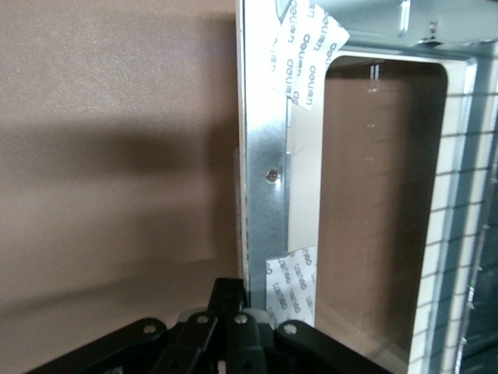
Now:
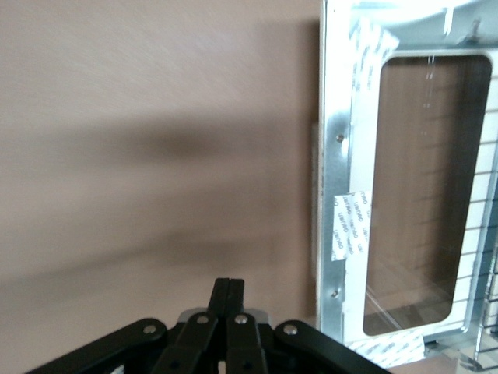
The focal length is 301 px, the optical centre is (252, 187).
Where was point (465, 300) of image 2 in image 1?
[421, 358]
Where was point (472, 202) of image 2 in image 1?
[428, 244]
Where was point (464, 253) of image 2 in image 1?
[419, 306]
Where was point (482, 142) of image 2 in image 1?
[439, 173]
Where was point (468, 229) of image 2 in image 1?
[423, 277]
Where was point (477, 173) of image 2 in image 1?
[433, 209]
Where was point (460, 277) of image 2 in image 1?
[416, 334]
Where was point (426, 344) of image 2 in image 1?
out of view
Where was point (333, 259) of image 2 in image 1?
hidden
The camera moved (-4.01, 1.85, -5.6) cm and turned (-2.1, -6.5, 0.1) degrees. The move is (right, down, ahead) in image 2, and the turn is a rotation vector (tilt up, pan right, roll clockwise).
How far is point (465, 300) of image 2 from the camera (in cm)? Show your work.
In image 1: (421, 358)
Lens distortion: small
Corrected for the turn = (421, 358) rotated by (2.1, 6.5, -0.1) degrees = (465, 355)
Parallax in y = 355 − 300 = 55 px
Pixels from centre = 355 − 187 = 168 px
Depth = (focal length × move down − pixels from centre × move ahead) / parallax = (301 × 1.85 − 168 × (-5.6)) / 55 = (556.85 − (-940.8)) / 55 = 1497.65 / 55 = 27.2 cm
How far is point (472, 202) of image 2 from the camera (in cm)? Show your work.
In image 1: (428, 244)
Lens distortion: small
Corrected for the turn = (428, 244) rotated by (2.1, 6.5, -0.1) degrees = (476, 236)
Parallax in y = 236 − 202 = 34 px
Pixels from centre = 236 − 187 = 49 px
Depth = (focal length × move down − pixels from centre × move ahead) / parallax = (301 × 1.85 − 49 × (-5.6)) / 34 = (556.85 − (-274.4)) / 34 = 831.25 / 34 = 24.4 cm
